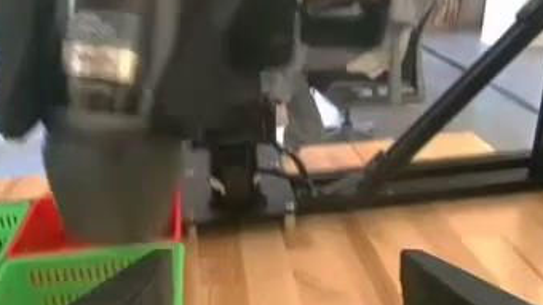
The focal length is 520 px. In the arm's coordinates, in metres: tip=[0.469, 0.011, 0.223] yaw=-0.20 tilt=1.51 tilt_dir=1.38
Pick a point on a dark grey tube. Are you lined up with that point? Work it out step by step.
Dark grey tube: at (118, 63)
Where the gripper would land if lowered vertically: below the image
Offset right in the image ≈ -0.044 m
Offset up in the image ≈ 0.055 m
Image right, in the arm's axes = (cos(yaw), sin(yaw)) = (cos(-0.20), sin(-0.20)) = (0.980, -0.199)
Image up, in the arm's axes = (-sin(yaw), cos(yaw)) = (0.199, 0.980)
Move = offset right * image right + offset up * image up = -0.044 * (0.980, -0.199) + 0.055 * (0.199, 0.980) = (-0.032, 0.063) m
Target = tip + move = (0.469, 0.011) + (-0.032, 0.063) = (0.437, 0.074) m
Distance to move = sqrt((-0.032)^2 + 0.063^2) = 0.071 m
Lined up (within 0.02 m)? 0.071 >= 0.02, so no
